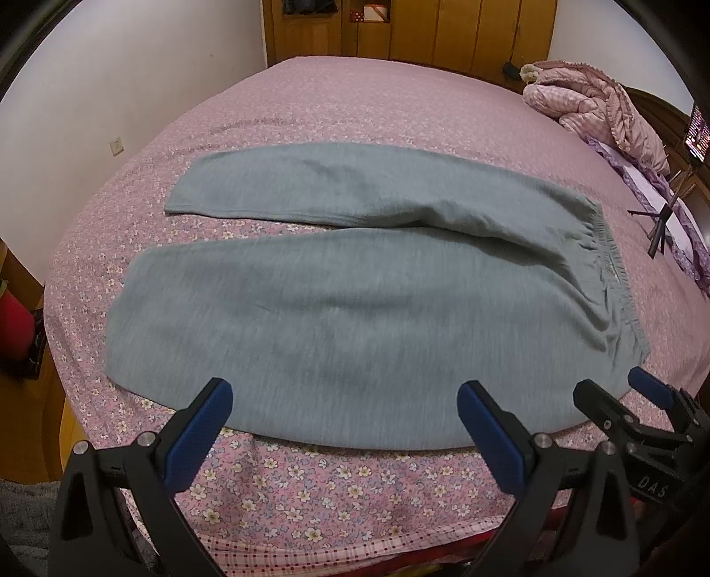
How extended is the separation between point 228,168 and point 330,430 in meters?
0.316

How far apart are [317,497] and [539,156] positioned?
2.082ft

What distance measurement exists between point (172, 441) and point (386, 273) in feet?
0.621

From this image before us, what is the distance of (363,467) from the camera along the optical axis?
15.4cm

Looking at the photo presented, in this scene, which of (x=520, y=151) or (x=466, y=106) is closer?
(x=520, y=151)

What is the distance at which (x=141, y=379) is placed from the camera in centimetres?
16.1

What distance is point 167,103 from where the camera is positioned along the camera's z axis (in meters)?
1.132

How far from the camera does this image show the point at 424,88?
566 mm

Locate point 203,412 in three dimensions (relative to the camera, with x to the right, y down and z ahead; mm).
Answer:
(-49, 38, 81)

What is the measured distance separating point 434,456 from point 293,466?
3.73 inches

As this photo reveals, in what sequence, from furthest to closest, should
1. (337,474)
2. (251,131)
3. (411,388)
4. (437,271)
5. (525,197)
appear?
(251,131), (525,197), (437,271), (411,388), (337,474)

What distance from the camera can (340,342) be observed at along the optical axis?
0.186 meters

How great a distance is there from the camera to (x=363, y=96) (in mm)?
469

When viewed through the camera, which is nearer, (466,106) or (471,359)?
(471,359)

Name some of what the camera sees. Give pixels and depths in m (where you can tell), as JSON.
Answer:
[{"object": "wooden wardrobe", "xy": [399, 31]}, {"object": "gathered elastic waistband", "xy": [612, 262]}, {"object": "pink flowered sheet", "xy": [310, 488], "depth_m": 0.141}, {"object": "crumpled pink quilt", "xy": [595, 102]}]

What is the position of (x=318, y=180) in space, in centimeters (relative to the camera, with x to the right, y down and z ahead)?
(-2.7, -13.3, 27.4)

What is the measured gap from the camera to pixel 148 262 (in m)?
0.209

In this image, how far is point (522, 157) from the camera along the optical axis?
36.3cm
